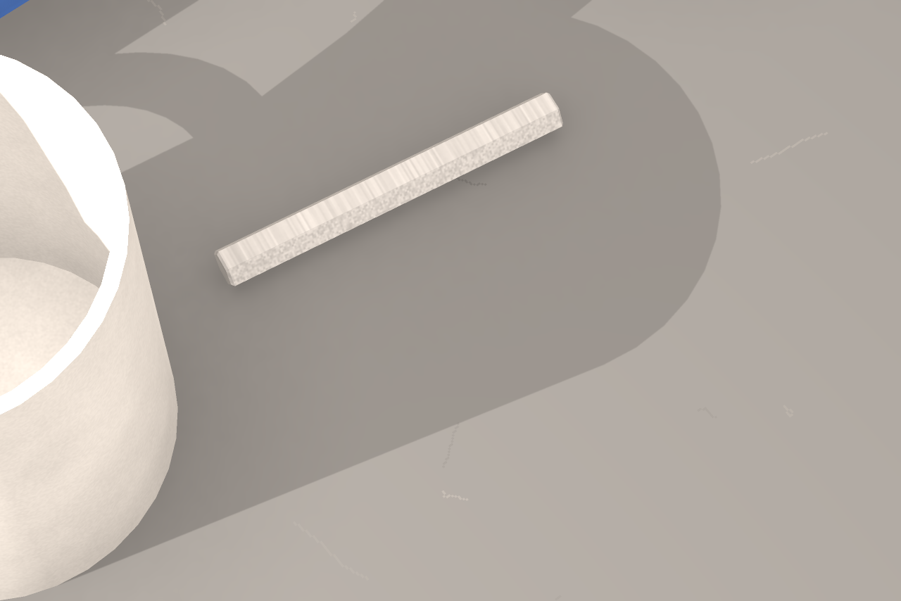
Guess how far pixel (x=481, y=44) is from the lens. [cm] Tell me briefly.
Roughly 56.1 cm.
Tell me if pixel (x=616, y=48) is nearer to the camera than 100 cm. (yes/no)
Yes
How far off is pixel (x=96, y=597) from whoever took this picture? [cm] Answer in a sentence.
The camera is 51.0 cm from pixel (x=96, y=597).
